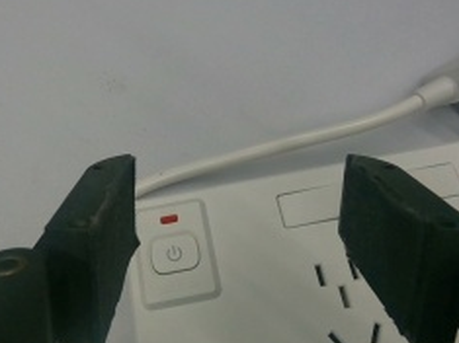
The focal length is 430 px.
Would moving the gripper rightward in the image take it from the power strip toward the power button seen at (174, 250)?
no
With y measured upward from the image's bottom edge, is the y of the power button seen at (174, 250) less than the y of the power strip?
no
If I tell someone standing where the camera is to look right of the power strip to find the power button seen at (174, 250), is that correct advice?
no
